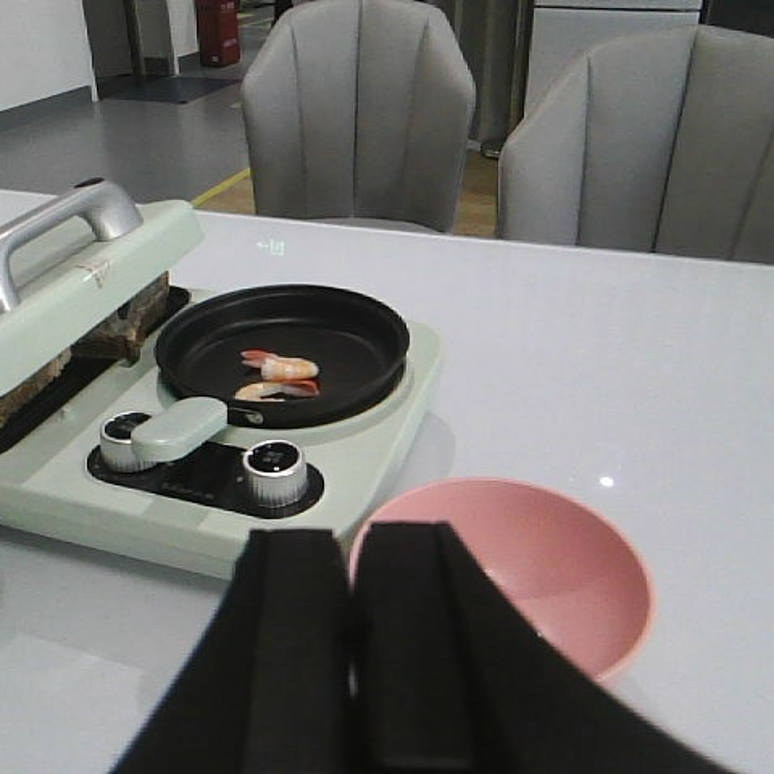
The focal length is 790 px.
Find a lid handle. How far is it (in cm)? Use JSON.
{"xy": [102, 205], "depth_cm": 50.7}
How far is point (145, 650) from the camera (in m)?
0.396
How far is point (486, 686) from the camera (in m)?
0.075
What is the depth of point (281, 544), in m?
0.106
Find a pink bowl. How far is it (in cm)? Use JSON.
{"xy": [568, 571], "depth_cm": 40.0}
